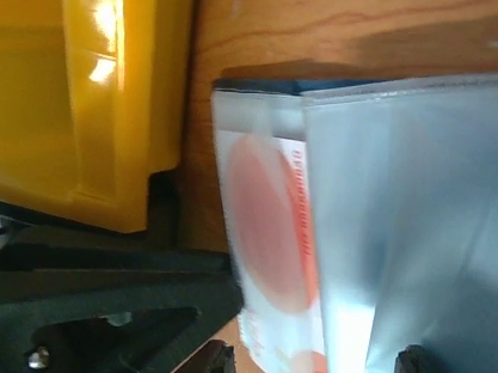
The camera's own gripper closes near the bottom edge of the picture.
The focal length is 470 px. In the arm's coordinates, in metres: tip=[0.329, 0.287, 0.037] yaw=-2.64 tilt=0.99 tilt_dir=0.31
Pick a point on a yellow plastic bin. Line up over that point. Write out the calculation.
Yellow plastic bin: at (67, 10)
Going straight down, the gripper lands at: (364, 342)
Offset right in the image ≈ -0.097 m
Offset up in the image ≈ 0.073 m
Image right, in the arm's axes = (cos(yaw), sin(yaw)) = (cos(-2.64), sin(-2.64)) = (-0.877, -0.481)
Image up, in the arm's axes = (-sin(yaw), cos(yaw)) = (0.481, -0.877)
Move = offset right × image right + offset up × image up = -0.097 × (-0.877, -0.481) + 0.073 × (0.481, -0.877) = (0.120, -0.017) m
Goal = tip + move = (0.329, 0.287) + (0.120, -0.017) = (0.449, 0.270) m
Distance to move = √(0.120² + (-0.017)²) = 0.121 m
Lined up before the move (within 0.02 m)? 0.121 ≥ 0.02, so no
